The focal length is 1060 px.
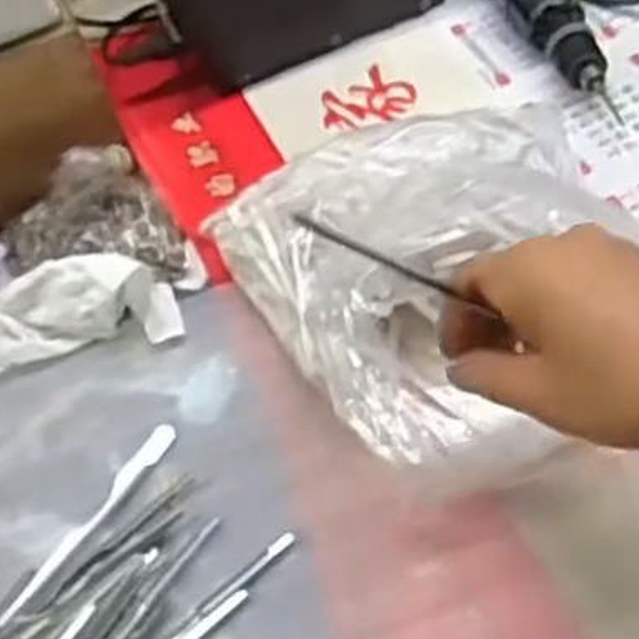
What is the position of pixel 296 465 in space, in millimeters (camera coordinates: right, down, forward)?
(-9, 63, 464)

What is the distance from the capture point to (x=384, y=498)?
0.442 meters

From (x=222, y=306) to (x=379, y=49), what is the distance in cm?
19.6

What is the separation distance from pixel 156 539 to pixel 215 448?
0.158 feet

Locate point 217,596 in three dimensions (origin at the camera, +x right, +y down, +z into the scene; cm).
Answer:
(-4.0, 11.0, 43.5)

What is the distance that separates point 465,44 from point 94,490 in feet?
1.062

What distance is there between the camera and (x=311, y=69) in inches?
24.52

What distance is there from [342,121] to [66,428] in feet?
0.744

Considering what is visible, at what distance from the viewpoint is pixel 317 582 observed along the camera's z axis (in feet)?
1.415

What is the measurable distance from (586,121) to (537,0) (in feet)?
0.246

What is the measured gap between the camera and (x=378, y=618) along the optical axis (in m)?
0.417

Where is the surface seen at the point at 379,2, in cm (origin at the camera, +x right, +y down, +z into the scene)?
(3.6, -18.9, 62.5)

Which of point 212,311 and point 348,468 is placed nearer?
point 348,468

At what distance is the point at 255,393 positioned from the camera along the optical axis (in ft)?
1.616

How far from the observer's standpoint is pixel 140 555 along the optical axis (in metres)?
0.449

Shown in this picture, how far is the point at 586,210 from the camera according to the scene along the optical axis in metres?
0.440

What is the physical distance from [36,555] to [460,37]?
0.369m

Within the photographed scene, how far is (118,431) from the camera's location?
1.626 ft

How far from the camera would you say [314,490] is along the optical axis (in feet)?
1.488
